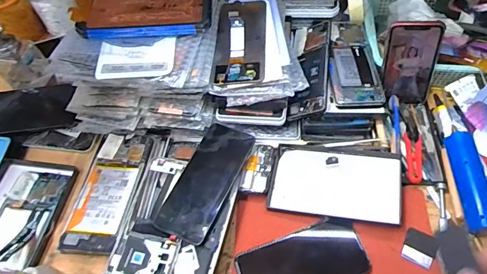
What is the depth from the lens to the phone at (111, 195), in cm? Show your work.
Edge pixels: (134, 136), (86, 254)
Physical size across the line of sight ≈ 17.2 cm
Size in pixels = √((134 − 86)² + (254 − 136)²) = 127 px
Focal length ≈ 380 px
Distance = focal length × physical size / size in pixels = 380 × 17.2 / 127 = 51.5 cm
